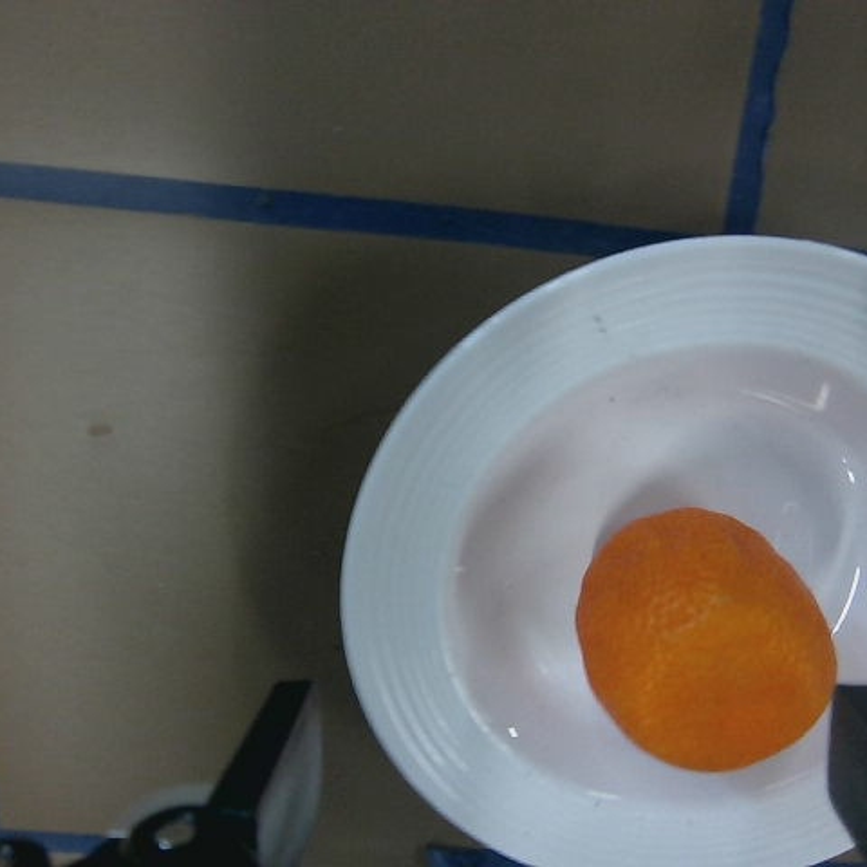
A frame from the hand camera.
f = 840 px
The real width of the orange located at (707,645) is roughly 2.5 inches.
